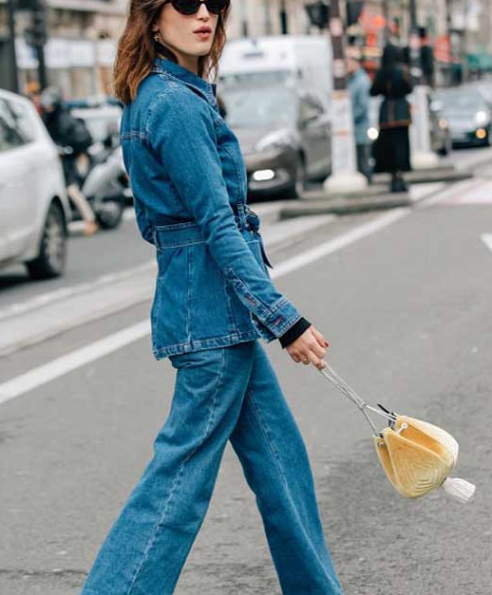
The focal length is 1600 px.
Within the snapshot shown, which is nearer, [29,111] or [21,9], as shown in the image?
[29,111]

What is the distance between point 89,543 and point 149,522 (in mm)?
1657

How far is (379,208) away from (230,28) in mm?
39356

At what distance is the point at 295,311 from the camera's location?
11.8ft

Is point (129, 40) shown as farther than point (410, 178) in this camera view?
No

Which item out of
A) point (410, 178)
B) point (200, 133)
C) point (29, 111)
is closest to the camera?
point (200, 133)

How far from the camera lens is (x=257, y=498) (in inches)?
153

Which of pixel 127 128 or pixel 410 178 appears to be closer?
pixel 127 128

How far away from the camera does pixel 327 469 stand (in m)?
6.18

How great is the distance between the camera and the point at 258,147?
2160 cm

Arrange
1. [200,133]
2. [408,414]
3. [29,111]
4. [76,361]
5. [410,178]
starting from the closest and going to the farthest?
[200,133] < [408,414] < [76,361] < [29,111] < [410,178]

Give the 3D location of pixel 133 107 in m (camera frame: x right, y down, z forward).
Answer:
(-0.26, -0.43, 3.66)

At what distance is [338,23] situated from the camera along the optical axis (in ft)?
64.2

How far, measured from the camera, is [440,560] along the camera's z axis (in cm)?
485

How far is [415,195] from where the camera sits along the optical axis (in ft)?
65.7

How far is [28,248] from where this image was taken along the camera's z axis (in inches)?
527

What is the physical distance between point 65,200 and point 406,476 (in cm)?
1085

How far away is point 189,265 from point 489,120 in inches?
1308

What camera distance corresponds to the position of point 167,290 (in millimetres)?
3694

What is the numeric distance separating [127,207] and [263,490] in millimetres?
20072

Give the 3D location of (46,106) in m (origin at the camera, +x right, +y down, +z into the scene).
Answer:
(-2.50, -2.38, 20.00)

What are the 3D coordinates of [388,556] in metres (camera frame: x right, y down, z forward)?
(0.44, 0.80, 4.93)
